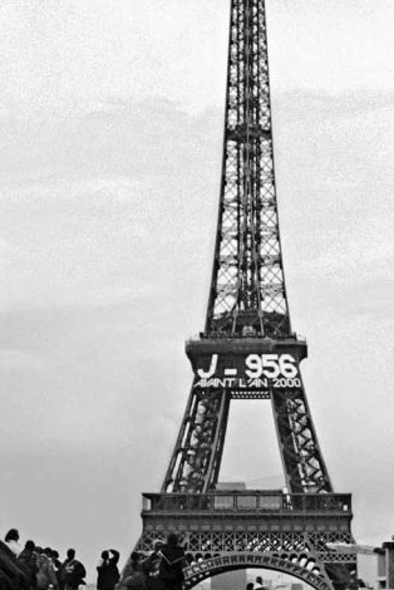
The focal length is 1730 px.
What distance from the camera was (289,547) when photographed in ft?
258

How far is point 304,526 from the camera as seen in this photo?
78549 millimetres

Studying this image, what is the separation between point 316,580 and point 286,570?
5.59 feet

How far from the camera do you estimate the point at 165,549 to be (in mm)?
23965

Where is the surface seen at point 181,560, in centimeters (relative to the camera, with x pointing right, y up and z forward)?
(-22, -365, 2396)

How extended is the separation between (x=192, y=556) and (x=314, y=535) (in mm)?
5561

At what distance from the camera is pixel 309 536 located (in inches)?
3096

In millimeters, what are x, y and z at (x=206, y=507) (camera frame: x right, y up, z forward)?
(419, -9647, 79025)

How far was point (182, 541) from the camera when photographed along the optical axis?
245 feet

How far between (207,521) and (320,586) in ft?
18.9

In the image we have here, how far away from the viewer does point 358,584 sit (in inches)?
2841

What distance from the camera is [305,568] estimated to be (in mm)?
78378

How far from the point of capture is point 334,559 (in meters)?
78.1

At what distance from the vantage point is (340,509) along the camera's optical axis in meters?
78.9

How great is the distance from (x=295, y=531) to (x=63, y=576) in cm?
3656

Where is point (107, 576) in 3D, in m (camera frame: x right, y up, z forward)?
(-2.16, -6.75, 41.72)
